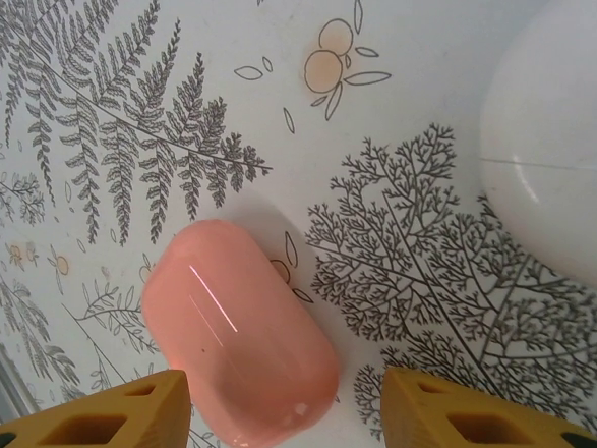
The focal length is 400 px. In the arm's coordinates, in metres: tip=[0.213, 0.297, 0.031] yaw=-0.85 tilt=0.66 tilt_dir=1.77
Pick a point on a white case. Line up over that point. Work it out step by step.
White case: at (557, 143)
Spot straight below the gripper: (287, 389)
Offset right in the image ≈ 0.049 m
Offset up in the image ≈ 0.053 m
Image right, in the arm's axes = (cos(yaw), sin(yaw)) = (cos(-0.85), sin(-0.85)) = (0.660, -0.751)
Image up, in the arm's axes = (-sin(yaw), cos(yaw)) = (0.751, 0.660)
Move = offset right × image right + offset up × image up = 0.049 × (0.660, -0.751) + 0.053 × (0.751, 0.660) = (0.072, -0.002) m
Goal = tip + move = (0.213, 0.297) + (0.072, -0.002) = (0.285, 0.295) m
Distance to move = √(0.072² + (-0.002)²) = 0.072 m
Already lined up (within 0.02 m)? 0.072 ≥ 0.02, so no
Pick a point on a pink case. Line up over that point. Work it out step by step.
Pink case: at (243, 337)
Spot straight below the gripper: (287, 389)
Offset right in the image ≈ -0.013 m
Offset up in the image ≈ 0.010 m
Image right, in the arm's axes = (cos(yaw), sin(yaw)) = (cos(-0.85), sin(-0.85)) = (0.660, -0.751)
Image up, in the arm's axes = (-sin(yaw), cos(yaw)) = (0.751, 0.660)
Move = offset right × image right + offset up × image up = -0.013 × (0.660, -0.751) + 0.010 × (0.751, 0.660) = (-0.001, 0.016) m
Goal = tip + move = (0.213, 0.297) + (-0.001, 0.016) = (0.212, 0.313) m
Distance to move = √((-0.001)² + 0.016²) = 0.016 m
Already lined up (within 0.02 m)? 0.016 < 0.02, so yes
